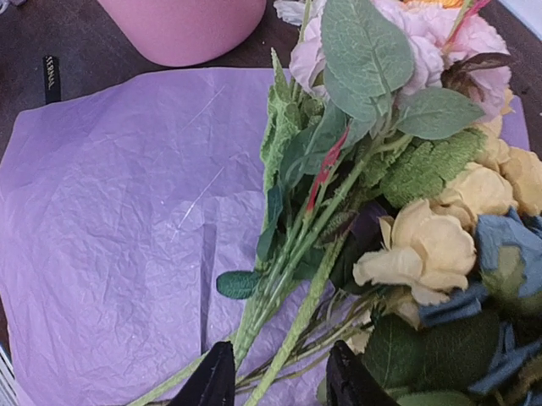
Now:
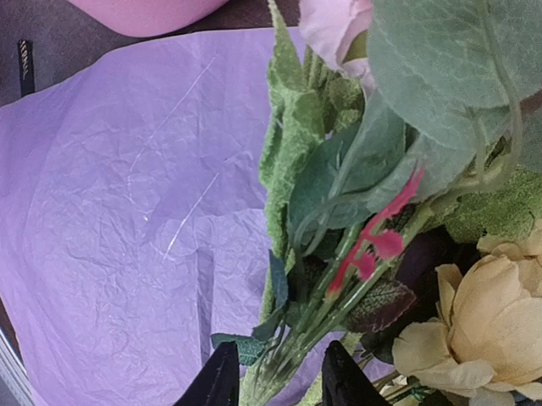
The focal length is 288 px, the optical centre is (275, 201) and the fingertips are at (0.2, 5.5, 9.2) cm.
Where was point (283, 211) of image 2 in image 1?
[275, 175]
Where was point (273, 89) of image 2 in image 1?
[271, 103]
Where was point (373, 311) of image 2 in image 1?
[335, 229]
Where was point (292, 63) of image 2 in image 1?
[284, 87]
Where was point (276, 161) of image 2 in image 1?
[273, 144]
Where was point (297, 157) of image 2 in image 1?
[285, 140]
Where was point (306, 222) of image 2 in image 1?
[291, 167]
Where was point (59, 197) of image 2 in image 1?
[86, 184]
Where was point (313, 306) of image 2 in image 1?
[296, 230]
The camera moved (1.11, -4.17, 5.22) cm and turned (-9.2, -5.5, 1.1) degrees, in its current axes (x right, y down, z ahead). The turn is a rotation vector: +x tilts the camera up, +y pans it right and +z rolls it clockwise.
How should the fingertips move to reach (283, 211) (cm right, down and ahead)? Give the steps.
Same point in image 1: (275, 175)
Lens distortion: small
With the camera's turn undone = (275, 175) rotated by (9.2, 5.5, -1.1) degrees = (302, 127)
Disparity in y = 127 - 211 = -84 px
Pixels from centre = 127 - 201 = -74 px
Depth = (focal length * move down - pixels from centre * move ahead) / disparity = (288 * (-4.17) - (-74) * 5.22) / (-84) = (-1200.96 - (-386.28)) / (-84) = -814.68 / (-84) = 9.7 cm
Right of the camera = (x - centre x) * depth / focal length = (283 - 275) * 9.7 / 288 = 0.3 cm
Down from the camera = (y - centre y) * depth / focal length = (211 - 201) * 9.7 / 288 = 0.3 cm
From the fingertips = (right, down, depth) - fingertips = (0.3, 0.3, 9.7) - (0.2, 5.5, 9.2) = (0.1, -5.2, 0.5) cm
Between the fingers? no
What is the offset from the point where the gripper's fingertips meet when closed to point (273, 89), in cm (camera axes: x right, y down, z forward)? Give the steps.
Same point in image 1: (271, 103)
Lens distortion: small
With the camera's turn undone = (271, 103) rotated by (9.2, 5.5, -1.1) degrees = (297, 47)
Disparity in y = 47 - 89 = -42 px
Pixels from centre = 47 - 201 = -154 px
Depth = (focal length * move down - pixels from centre * move ahead) / disparity = (288 * (-4.17) - (-154) * 5.22) / (-42) = (-1200.96 - (-803.88)) / (-42) = -397.08 / (-42) = 9.5 cm
Right of the camera ~ 0.0 cm
Down from the camera ~ -3.9 cm
From the fingertips = (right, down, depth) - fingertips = (0.0, -3.9, 9.5) - (0.2, 5.5, 9.2) = (-0.2, -9.4, 0.3) cm
Between the fingers? no
